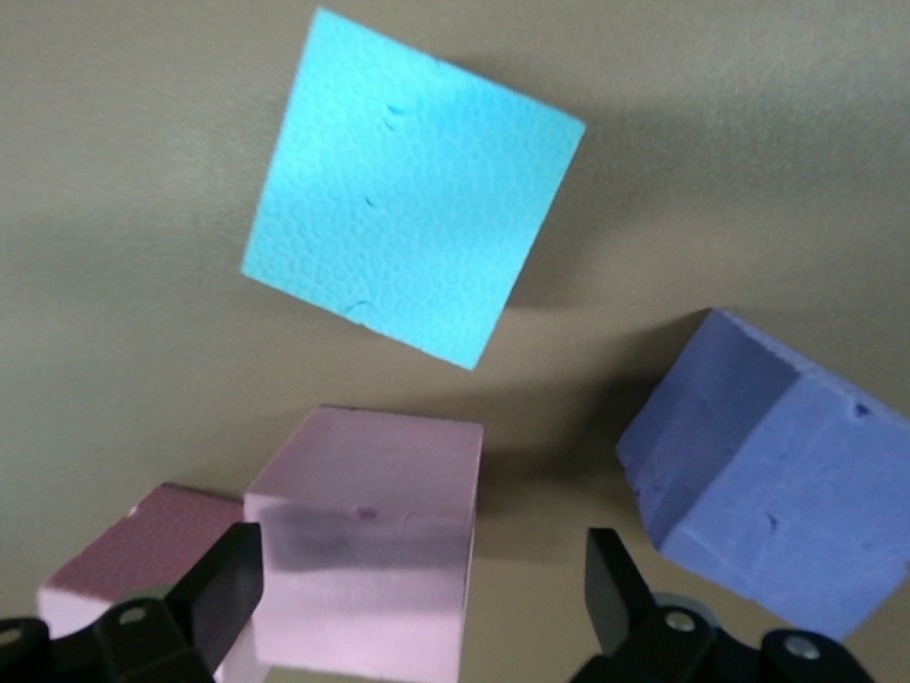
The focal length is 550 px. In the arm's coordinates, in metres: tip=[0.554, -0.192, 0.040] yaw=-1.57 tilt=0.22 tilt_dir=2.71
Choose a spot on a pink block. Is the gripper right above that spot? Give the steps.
Pink block: pixel (373, 534)
Going straight down, the gripper lands at: (424, 556)
Gap right in the image ≈ -0.012 m
Gap up in the image ≈ 0.016 m
Image right, in the arm's axes = (cos(yaw), sin(yaw)) = (cos(-1.57), sin(-1.57)) = (0.001, -1.000)
Image up, in the arm's axes = (-sin(yaw), cos(yaw)) = (1.000, 0.001)
Move = gap right × image right + gap up × image up = -0.012 × (0.001, -1.000) + 0.016 × (1.000, 0.001) = (0.016, 0.012) m
Goal = tip + move = (0.554, -0.192) + (0.016, 0.012) = (0.570, -0.180) m
Length of the move = √(0.016² + 0.012²) = 0.02000 m
Lined up (within 0.02 m)? 0.02000 ≥ 0.02, so no
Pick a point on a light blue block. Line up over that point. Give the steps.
Light blue block: pixel (413, 199)
Going straight down, the gripper lands at: (424, 556)
Gap right in the image ≈ 0.003 m
Gap up in the image ≈ 0.103 m
Image right, in the arm's axes = (cos(yaw), sin(yaw)) = (cos(-1.57), sin(-1.57)) = (0.001, -1.000)
Image up, in the arm's axes = (-sin(yaw), cos(yaw)) = (1.000, 0.001)
Move = gap right × image right + gap up × image up = 0.003 × (0.001, -1.000) + 0.103 × (1.000, 0.001) = (0.103, -0.003) m
Goal = tip + move = (0.554, -0.192) + (0.103, -0.003) = (0.657, -0.195) m
Length of the move = √(0.103² + (-0.003)²) = 0.103 m
Already lined up (within 0.02 m)? 0.103 ≥ 0.02, so no
